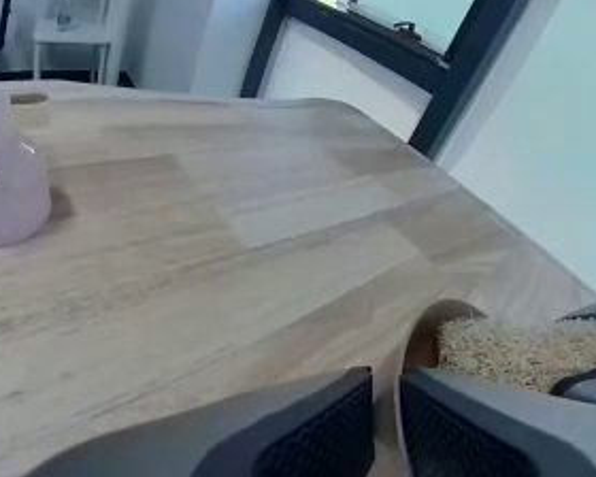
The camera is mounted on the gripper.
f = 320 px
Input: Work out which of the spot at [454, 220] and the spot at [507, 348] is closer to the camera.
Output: spot at [507, 348]
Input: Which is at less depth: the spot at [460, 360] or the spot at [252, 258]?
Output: spot at [460, 360]
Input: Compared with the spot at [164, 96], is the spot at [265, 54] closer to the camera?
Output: No.
